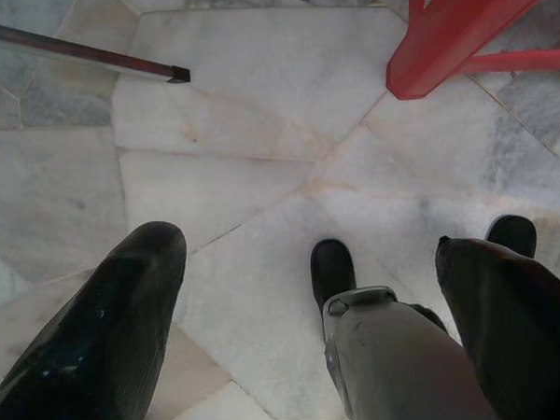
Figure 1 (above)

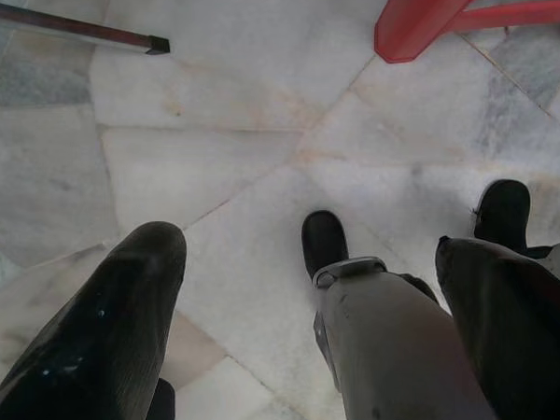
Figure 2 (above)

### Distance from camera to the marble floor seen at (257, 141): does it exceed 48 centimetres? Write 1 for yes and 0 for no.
1

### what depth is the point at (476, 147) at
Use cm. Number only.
59.8

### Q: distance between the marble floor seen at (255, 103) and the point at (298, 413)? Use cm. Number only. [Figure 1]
52.8

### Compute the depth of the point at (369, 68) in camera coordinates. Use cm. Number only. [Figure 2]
59.3

